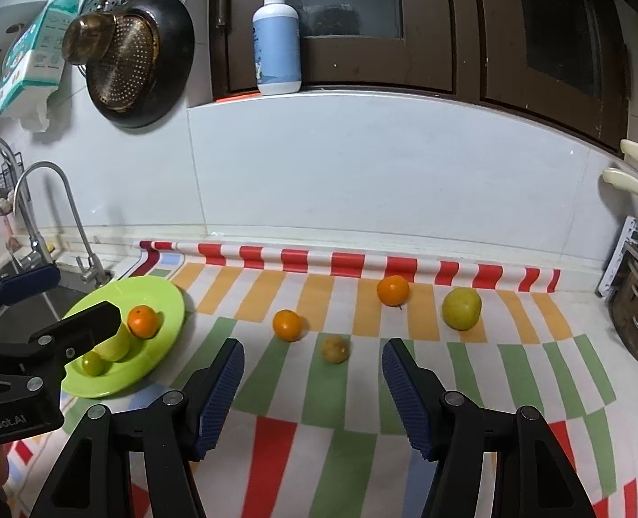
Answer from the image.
depth to point [301, 321] (inches)	13
distance from camera to point [149, 161] (inches)	15
point [301, 321]–point [473, 153] distance (inches)	12
farthest of point [341, 400] and point [169, 191]	point [169, 191]
point [152, 222] depth from viewpoint (inches)	17
more distant: point [473, 153] or point [93, 229]	point [93, 229]
